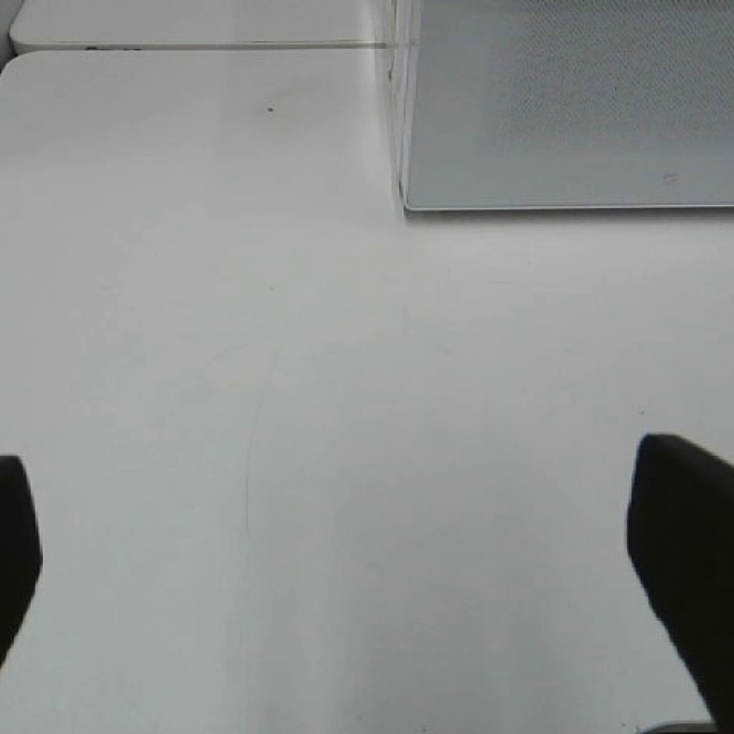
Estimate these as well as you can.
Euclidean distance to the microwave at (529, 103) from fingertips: 0.403 metres
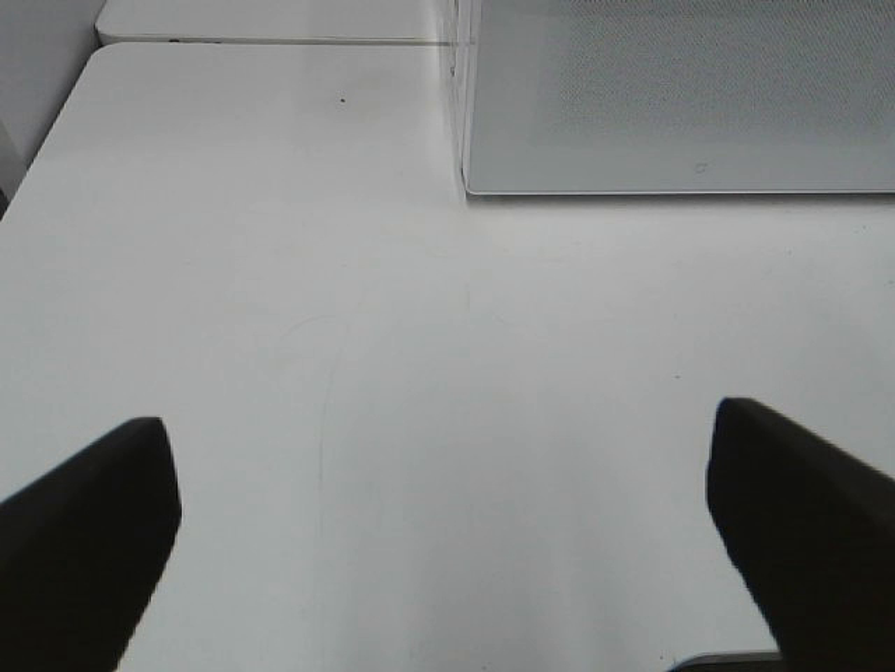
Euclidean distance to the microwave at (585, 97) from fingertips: 0.400 metres
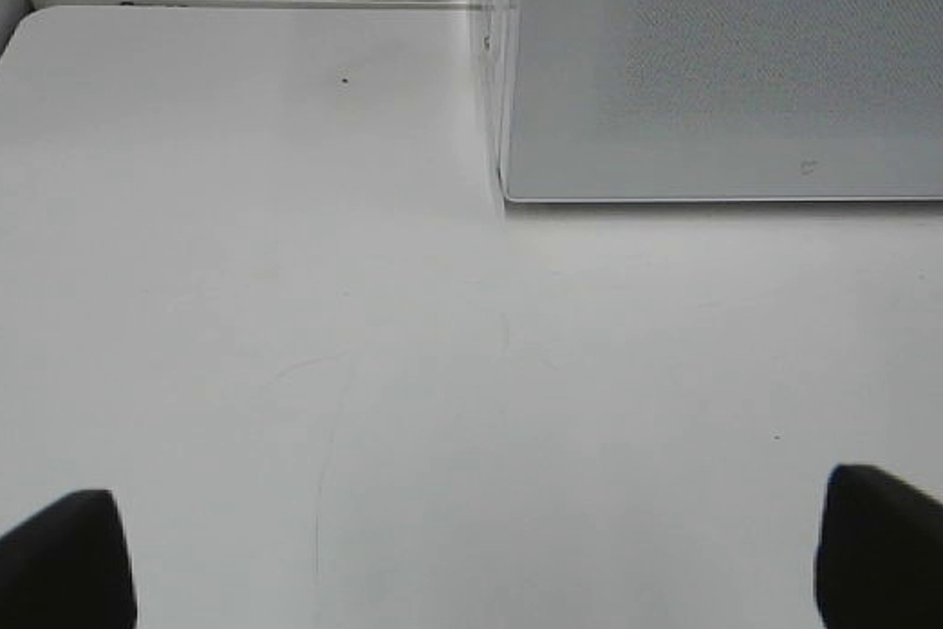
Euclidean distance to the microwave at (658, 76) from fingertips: 0.400 metres
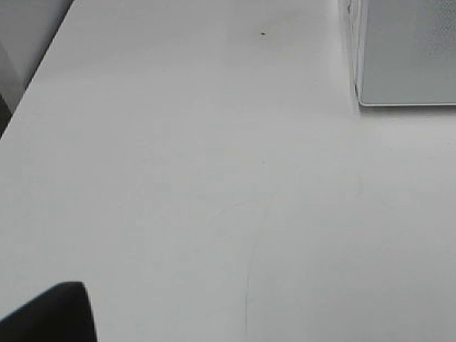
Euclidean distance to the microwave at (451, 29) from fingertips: 0.403 metres
